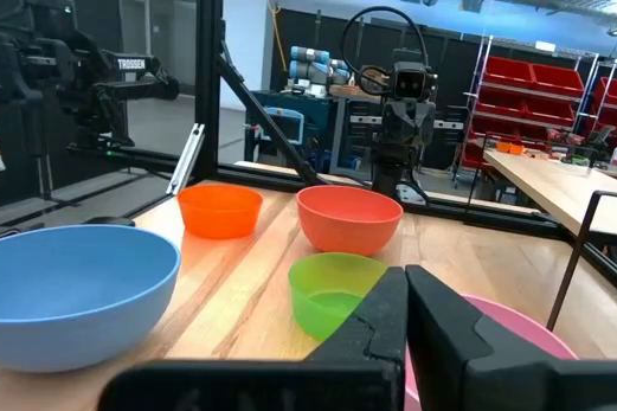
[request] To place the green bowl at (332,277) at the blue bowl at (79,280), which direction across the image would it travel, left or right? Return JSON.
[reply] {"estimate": "left"}
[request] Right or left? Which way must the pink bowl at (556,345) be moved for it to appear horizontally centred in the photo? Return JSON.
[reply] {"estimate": "left"}
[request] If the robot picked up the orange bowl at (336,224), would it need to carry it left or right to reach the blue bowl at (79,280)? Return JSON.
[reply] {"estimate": "left"}
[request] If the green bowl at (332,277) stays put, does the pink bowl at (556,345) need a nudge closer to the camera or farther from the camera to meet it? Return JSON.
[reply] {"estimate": "farther"}
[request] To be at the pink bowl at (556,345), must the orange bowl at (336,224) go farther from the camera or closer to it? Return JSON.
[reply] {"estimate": "closer"}
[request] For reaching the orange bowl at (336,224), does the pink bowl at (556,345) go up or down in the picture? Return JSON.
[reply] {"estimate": "up"}
